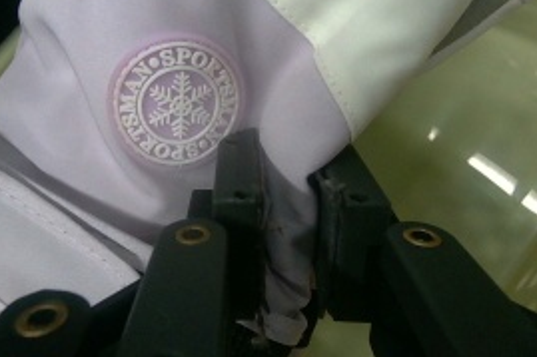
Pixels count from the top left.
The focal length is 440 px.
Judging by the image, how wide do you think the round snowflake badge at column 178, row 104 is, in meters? 0.027 meters
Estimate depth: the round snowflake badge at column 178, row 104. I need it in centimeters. 9.2 centimeters
